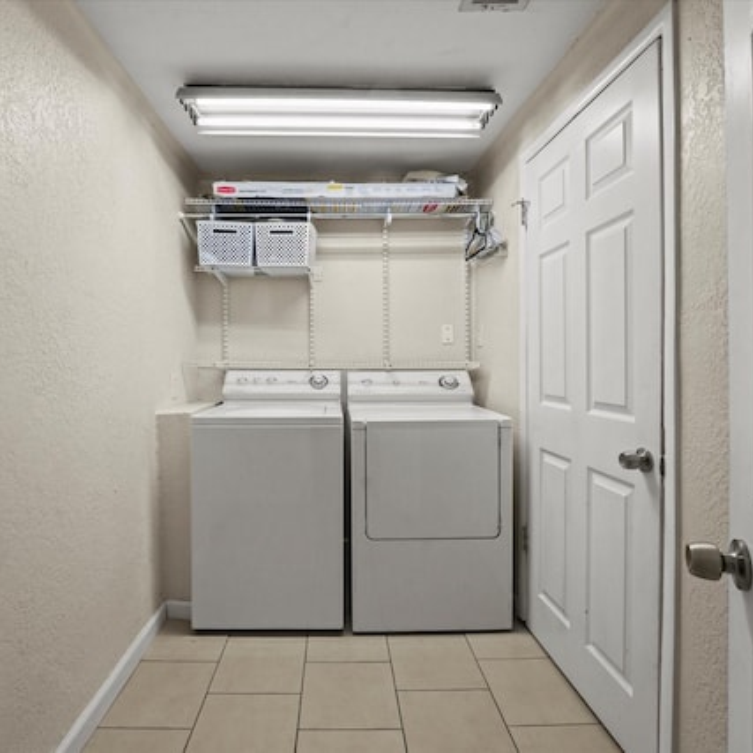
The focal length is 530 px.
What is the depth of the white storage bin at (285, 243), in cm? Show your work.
Edge pixels: (254, 246), (316, 246)
Physical span: about 30.9 cm
Span in the image = 316 - 254 = 62 px
Depth = focal length * physical span / span in the image = 530 * 30.9 / 62 = 264.1 cm
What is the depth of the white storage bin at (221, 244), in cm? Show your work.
Edge pixels: (196, 244), (253, 244)
Physical span: about 28.4 cm
Span in the image = 253 - 196 = 57 px
Depth = focal length * physical span / span in the image = 530 * 28.4 / 57 = 264.1 cm
